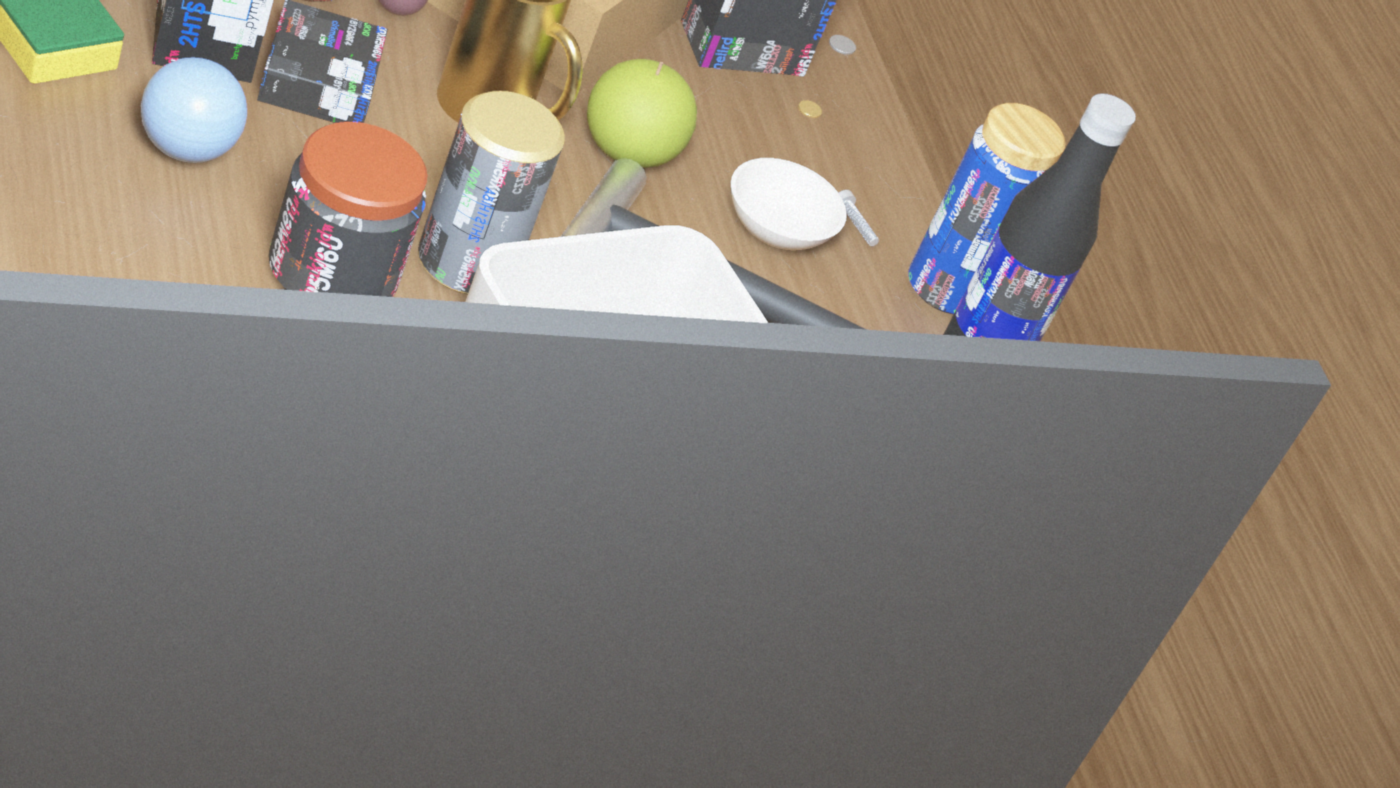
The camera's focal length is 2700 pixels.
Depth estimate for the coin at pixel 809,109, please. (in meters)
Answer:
1.99 m
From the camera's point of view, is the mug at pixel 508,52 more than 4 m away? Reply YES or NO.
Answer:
NO
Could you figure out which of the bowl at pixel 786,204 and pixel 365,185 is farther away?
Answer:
the bowl at pixel 786,204
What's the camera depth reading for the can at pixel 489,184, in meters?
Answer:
1.67 m
